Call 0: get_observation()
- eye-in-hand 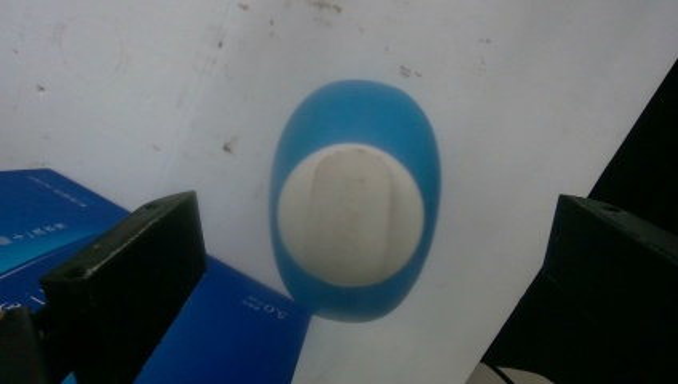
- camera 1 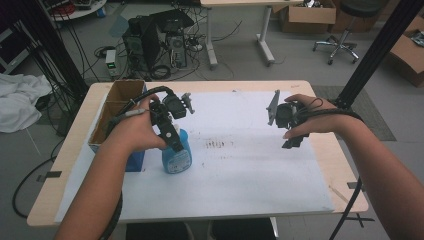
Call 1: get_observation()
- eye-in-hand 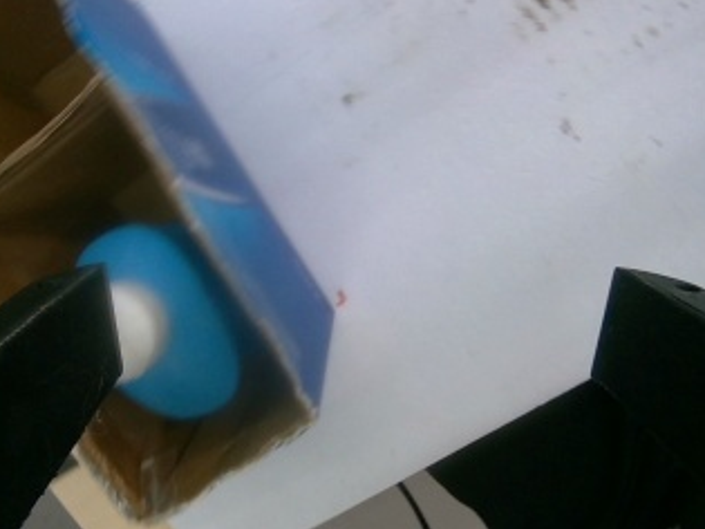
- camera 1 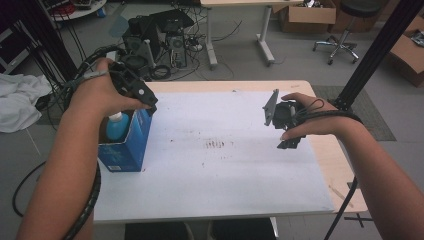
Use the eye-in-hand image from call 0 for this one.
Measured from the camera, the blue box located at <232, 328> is 0.21 meters away.
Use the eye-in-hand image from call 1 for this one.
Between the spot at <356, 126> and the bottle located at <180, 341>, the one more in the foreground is the bottle located at <180, 341>.
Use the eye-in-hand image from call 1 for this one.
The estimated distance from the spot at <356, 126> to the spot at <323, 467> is 0.25 meters.
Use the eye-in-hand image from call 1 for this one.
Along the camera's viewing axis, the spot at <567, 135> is 0.33 meters out.
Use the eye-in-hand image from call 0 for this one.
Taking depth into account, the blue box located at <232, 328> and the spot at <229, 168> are 0.12 meters apart.
